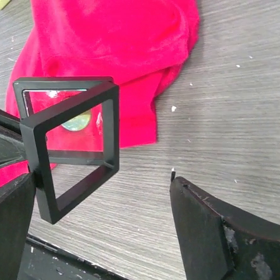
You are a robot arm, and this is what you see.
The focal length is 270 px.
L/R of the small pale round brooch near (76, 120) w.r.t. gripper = Left
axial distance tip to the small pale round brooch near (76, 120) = 3.5cm
